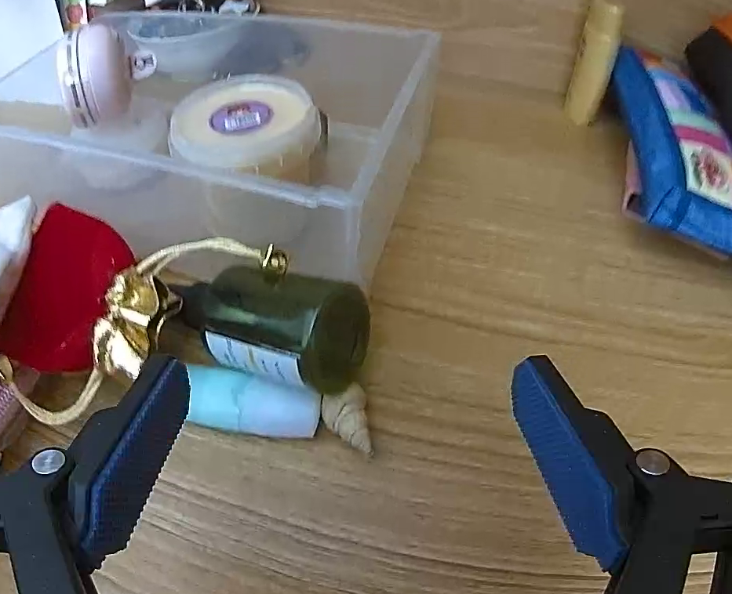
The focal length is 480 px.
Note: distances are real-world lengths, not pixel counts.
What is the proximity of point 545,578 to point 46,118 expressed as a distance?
381mm

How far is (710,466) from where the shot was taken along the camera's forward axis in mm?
168

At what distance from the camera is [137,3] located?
302mm

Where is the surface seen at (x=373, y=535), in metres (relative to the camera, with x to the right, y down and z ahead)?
(0.003, 0.085, 0.157)

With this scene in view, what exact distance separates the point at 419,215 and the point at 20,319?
20.6 cm

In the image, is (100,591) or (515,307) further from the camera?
(515,307)

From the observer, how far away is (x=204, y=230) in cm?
18.8

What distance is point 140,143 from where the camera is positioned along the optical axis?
0.248 metres

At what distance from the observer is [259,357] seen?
0.533ft

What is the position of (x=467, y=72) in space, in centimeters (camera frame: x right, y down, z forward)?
(8.7, -18.7, 37.0)

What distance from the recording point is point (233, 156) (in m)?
0.181

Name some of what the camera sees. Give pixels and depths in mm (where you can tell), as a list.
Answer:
- dark green bottle [292, 327]: 158 mm
- pale blue tube [245, 406]: 174 mm
- yellow tube [591, 63]: 292 mm
- small seashell [347, 422]: 173 mm
- clear plastic bin [198, 179]
- blue zip pouch [700, 163]: 209 mm

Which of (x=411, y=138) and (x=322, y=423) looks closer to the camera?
(x=322, y=423)

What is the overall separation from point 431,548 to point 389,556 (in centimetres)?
1.5

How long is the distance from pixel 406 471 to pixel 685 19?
1.261 feet

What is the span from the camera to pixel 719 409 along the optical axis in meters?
0.186

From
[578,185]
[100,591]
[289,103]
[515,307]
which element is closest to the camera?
[100,591]

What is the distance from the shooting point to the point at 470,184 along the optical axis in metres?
0.281
